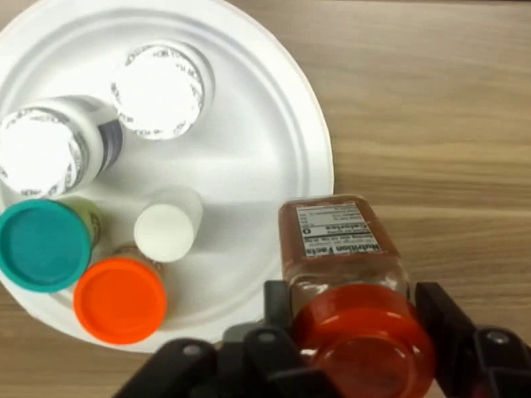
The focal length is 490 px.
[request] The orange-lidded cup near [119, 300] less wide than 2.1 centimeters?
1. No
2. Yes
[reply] 1.
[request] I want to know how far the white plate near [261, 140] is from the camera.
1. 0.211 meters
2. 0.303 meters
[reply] 2.
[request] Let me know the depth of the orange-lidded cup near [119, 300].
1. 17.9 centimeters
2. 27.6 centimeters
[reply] 2.
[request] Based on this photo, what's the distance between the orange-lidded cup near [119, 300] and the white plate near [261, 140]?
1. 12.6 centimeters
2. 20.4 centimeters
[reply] 1.
